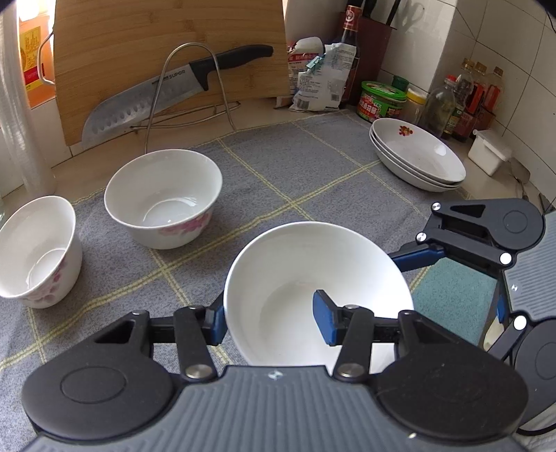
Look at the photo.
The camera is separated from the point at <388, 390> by 1.9 inches.
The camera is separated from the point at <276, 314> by 6.4 inches.
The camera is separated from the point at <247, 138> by 14.5 inches.
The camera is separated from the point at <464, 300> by 9.1 inches.
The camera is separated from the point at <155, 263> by 8.4 inches.
